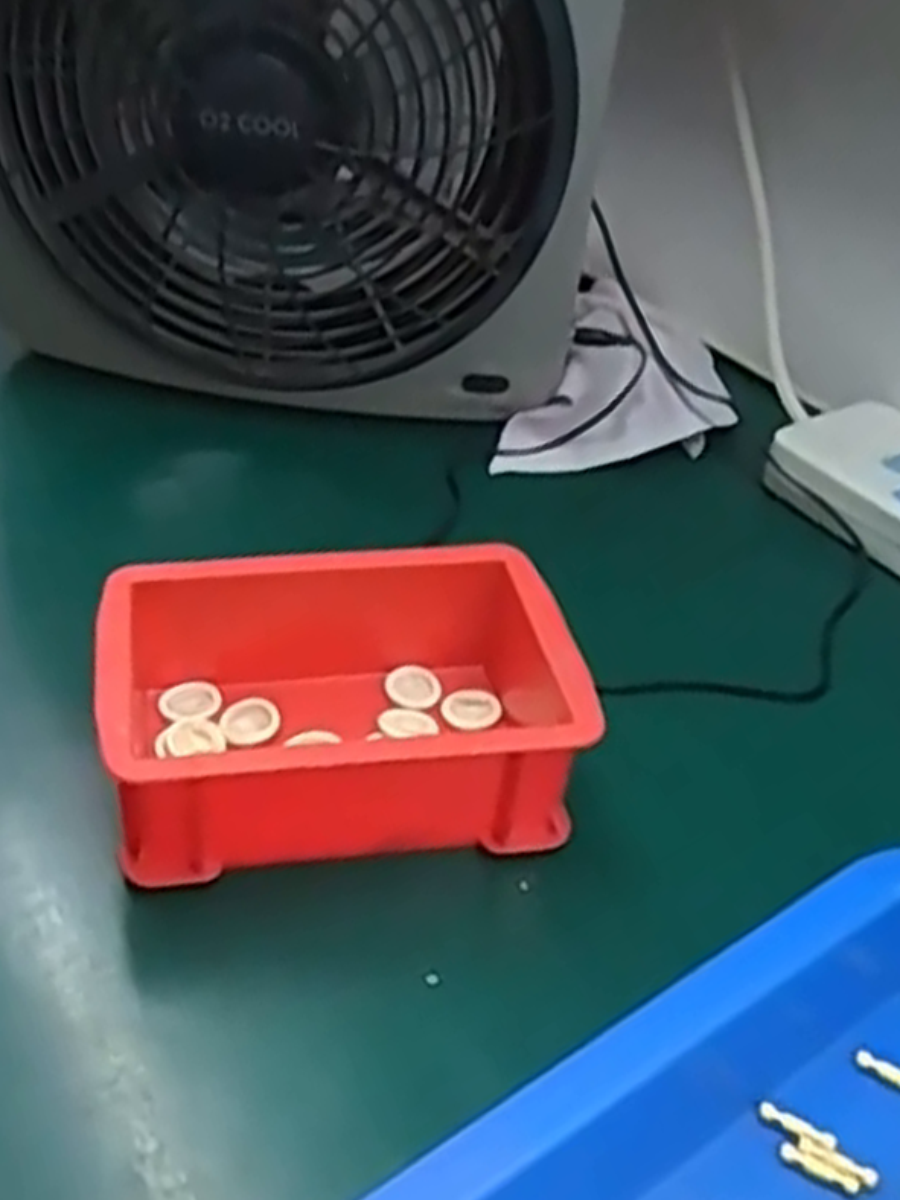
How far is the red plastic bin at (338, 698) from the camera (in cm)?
39.3
